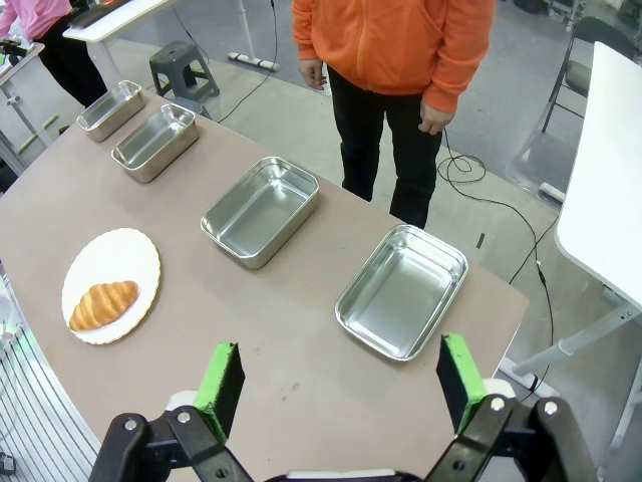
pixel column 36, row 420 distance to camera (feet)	2
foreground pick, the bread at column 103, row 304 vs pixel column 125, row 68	bread at column 103, row 304
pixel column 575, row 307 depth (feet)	4
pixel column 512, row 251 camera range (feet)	5
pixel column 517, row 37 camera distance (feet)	8
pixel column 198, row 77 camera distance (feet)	8
